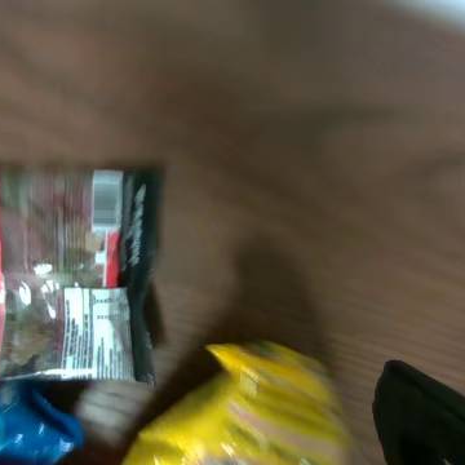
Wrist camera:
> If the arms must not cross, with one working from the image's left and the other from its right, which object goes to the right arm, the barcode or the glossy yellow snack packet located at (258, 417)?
the glossy yellow snack packet
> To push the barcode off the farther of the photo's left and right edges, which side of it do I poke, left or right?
left
